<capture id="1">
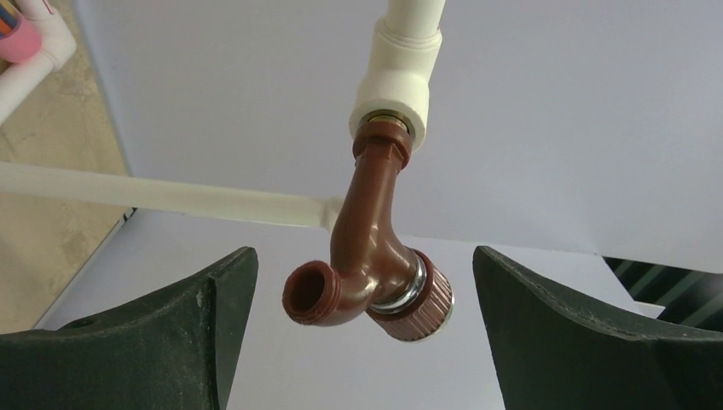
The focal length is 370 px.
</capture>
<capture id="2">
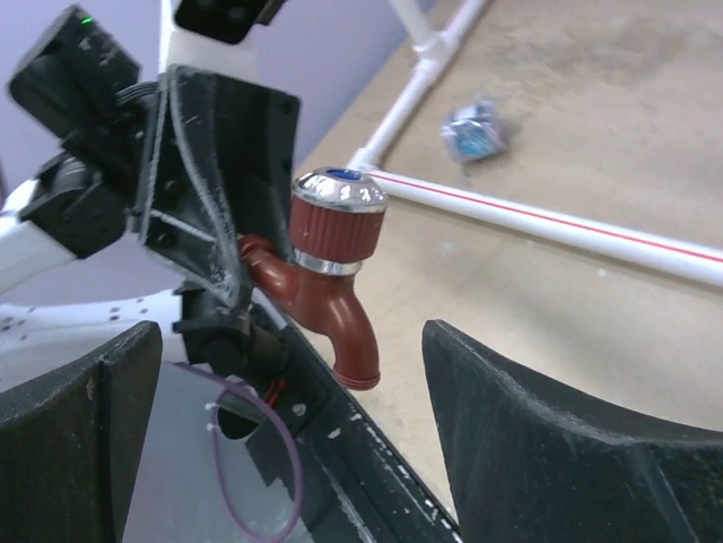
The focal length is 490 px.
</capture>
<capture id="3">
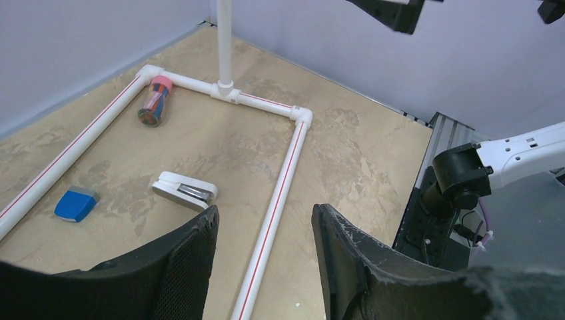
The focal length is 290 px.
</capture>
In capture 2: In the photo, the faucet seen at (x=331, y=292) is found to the right of the gripper.
